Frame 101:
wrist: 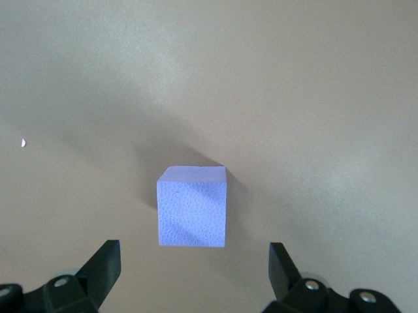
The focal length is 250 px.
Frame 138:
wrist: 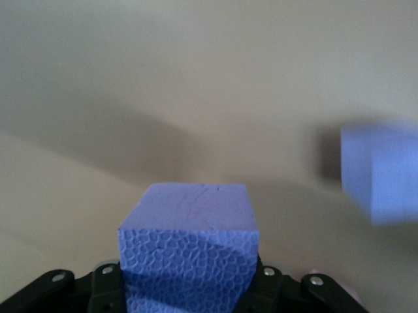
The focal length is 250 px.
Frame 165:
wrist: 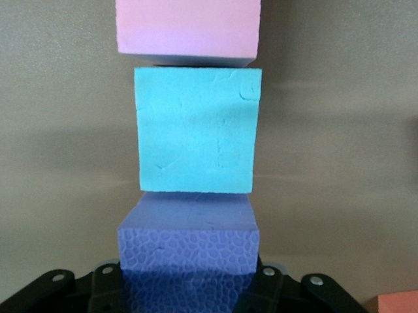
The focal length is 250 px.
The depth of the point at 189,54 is 10.9 cm.
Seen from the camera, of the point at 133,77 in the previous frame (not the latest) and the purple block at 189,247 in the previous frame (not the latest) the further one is the point at 133,77 in the previous frame (not the latest).
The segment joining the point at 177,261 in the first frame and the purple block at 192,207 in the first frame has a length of 11.0 cm.
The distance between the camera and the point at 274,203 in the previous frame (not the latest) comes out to 27.5 cm.
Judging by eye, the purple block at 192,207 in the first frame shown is 21.7 cm from the camera.
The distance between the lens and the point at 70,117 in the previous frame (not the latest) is 25.7 cm.
